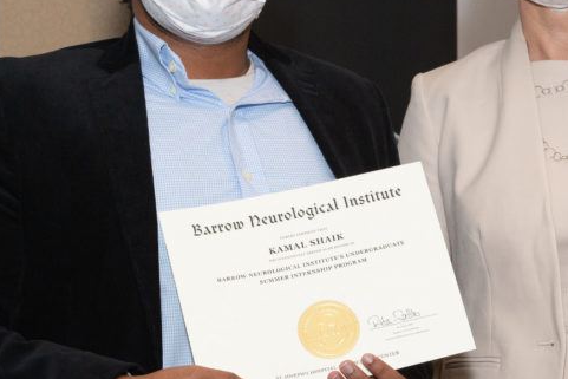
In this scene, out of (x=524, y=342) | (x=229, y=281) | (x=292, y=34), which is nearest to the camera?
(x=229, y=281)

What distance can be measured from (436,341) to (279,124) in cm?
45

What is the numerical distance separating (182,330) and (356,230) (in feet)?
0.88

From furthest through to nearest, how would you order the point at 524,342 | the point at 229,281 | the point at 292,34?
the point at 292,34 → the point at 524,342 → the point at 229,281

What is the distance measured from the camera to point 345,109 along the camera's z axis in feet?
6.29

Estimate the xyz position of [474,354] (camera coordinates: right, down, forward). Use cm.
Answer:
(30, 26, 194)

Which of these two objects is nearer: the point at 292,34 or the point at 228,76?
the point at 228,76

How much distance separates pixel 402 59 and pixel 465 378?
5.95 ft

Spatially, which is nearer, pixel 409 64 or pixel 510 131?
pixel 510 131

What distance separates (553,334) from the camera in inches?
73.1

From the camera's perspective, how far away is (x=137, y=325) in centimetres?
163

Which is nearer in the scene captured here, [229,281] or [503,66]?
[229,281]

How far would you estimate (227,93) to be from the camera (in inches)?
73.3

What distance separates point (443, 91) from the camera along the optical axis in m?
2.12

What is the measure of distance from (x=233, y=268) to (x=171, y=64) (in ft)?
1.36

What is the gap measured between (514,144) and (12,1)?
2.00 meters

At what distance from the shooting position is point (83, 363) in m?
1.54

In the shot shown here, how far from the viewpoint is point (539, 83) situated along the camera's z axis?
2.07 metres

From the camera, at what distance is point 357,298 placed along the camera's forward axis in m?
1.57

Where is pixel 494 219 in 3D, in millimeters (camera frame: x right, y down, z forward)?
(328, 46, 1936)

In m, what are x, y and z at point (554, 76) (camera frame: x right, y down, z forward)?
(0.45, -0.19, 2.07)

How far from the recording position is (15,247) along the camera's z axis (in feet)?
5.44

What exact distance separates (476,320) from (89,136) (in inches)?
26.4
